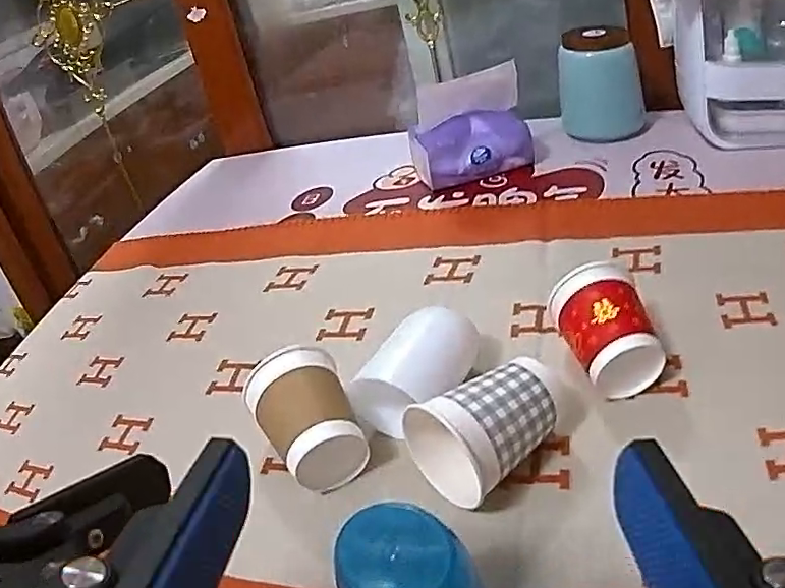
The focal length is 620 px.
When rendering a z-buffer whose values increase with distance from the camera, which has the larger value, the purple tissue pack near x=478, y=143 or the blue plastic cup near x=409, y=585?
the purple tissue pack
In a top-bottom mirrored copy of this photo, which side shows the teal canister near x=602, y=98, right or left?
right
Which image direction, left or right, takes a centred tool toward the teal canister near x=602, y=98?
right
